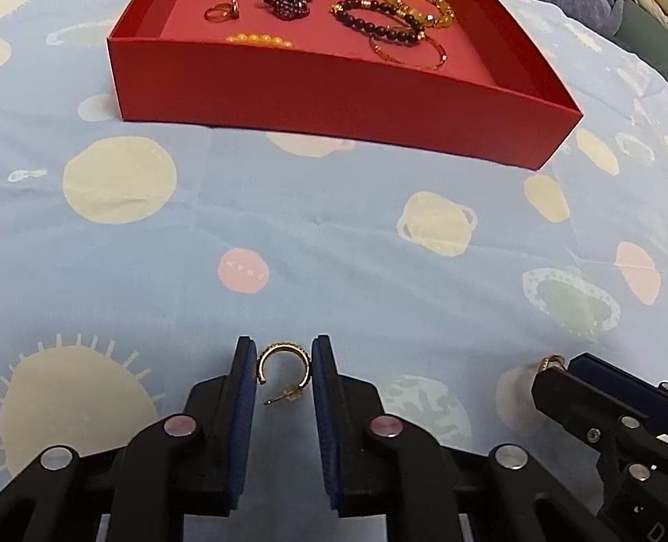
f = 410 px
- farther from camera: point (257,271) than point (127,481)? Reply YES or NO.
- YES
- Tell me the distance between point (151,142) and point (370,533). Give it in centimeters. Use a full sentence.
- From point (151,142) to point (370,533) it is 18.6cm.
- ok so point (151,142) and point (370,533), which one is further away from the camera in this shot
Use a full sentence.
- Out of point (151,142) and point (370,533), the one further from the camera is point (151,142).
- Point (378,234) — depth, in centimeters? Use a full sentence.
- The distance between the lens and point (378,234) is 17.6cm.
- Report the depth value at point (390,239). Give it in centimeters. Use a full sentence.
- The distance between the lens and point (390,239) is 17.7cm.
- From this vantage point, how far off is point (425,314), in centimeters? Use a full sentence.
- The camera sees point (425,314) at a depth of 16.4cm.
